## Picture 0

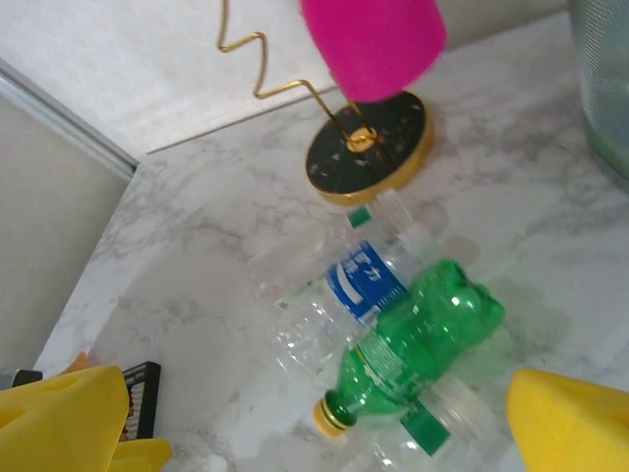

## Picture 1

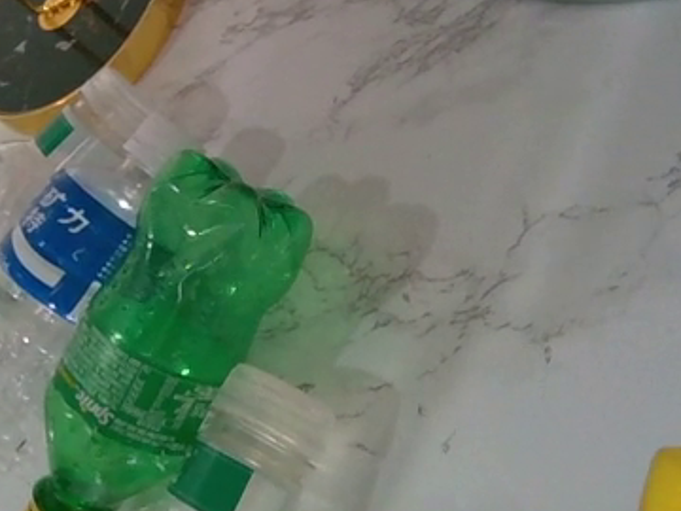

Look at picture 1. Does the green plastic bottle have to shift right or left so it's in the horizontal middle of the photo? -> right
